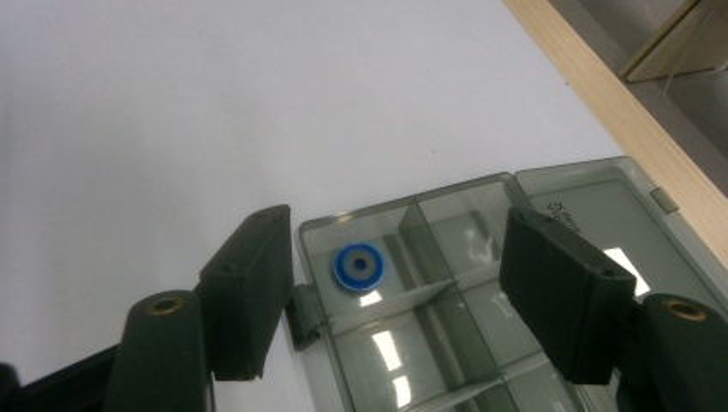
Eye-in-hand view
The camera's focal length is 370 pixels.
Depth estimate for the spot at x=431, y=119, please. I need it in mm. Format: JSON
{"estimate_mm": 292}
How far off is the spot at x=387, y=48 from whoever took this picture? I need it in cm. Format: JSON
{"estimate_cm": 32.4}
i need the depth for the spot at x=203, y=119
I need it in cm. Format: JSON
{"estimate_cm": 25.6}
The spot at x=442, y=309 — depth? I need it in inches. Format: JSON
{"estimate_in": 8.0}
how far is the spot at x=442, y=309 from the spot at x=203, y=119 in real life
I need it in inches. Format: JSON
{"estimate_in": 7.8}
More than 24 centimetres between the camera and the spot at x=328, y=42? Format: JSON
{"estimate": true}
